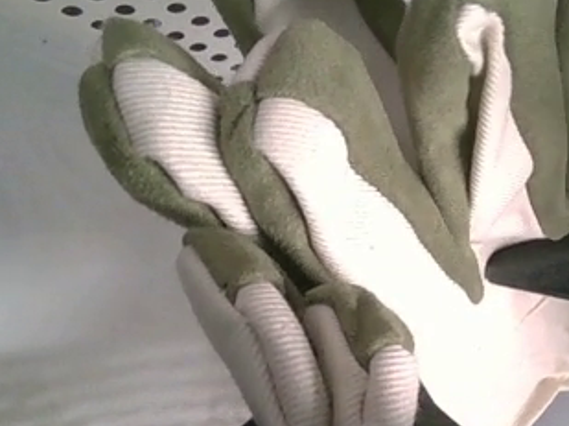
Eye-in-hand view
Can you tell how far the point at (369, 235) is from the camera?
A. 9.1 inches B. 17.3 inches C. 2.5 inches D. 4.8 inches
D. 4.8 inches

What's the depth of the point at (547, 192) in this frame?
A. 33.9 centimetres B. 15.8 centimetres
B. 15.8 centimetres

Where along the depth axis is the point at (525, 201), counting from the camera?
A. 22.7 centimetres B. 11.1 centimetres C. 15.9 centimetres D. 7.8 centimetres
C. 15.9 centimetres

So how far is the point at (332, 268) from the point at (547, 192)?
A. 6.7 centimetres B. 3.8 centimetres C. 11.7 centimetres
A. 6.7 centimetres

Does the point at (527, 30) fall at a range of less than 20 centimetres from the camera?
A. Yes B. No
A. Yes

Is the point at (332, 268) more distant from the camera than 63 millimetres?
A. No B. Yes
B. Yes

